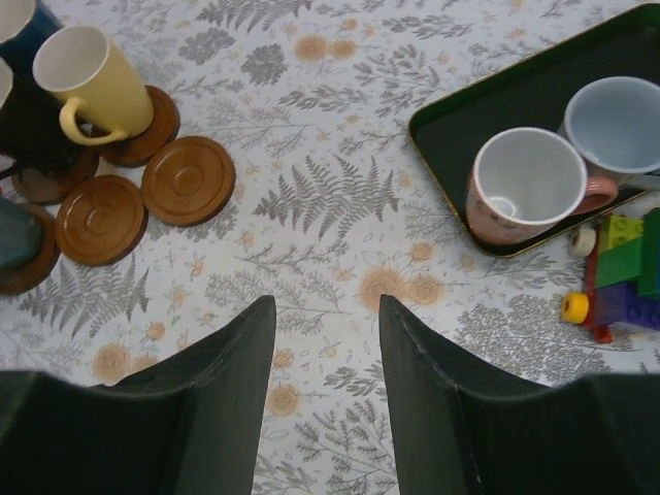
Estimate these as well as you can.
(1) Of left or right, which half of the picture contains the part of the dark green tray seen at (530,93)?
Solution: right
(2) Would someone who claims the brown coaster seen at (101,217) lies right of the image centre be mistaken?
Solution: yes
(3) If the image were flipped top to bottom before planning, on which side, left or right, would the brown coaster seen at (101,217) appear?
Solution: left
